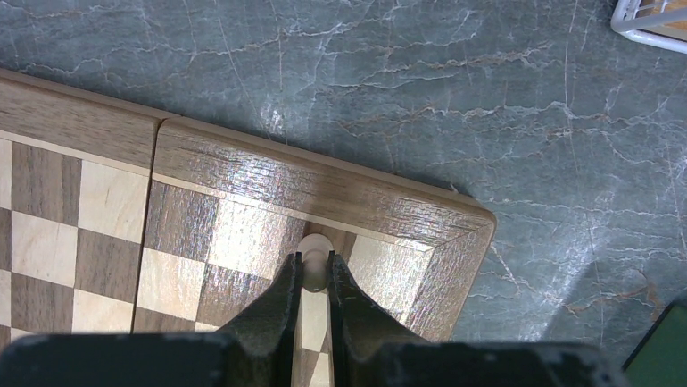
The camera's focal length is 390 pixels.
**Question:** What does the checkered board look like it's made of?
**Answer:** It looks like it's made of light and dark wood.

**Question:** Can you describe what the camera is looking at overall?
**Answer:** A black gripper is reaching over a checkered board with a raised border, lying on a grey, veined surface. A small, pale, rounded object is between the gripper's fingers. Part of a white container shows at the top right, and something dark green shows at the bottom right.

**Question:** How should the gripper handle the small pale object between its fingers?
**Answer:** Gently, lifting it straight up.

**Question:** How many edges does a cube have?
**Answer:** 12 edges

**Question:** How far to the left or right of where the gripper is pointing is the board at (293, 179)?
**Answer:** 0.009 m to the left

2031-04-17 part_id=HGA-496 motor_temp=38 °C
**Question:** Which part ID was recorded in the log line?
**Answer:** The part ID recorded was HGA-496.

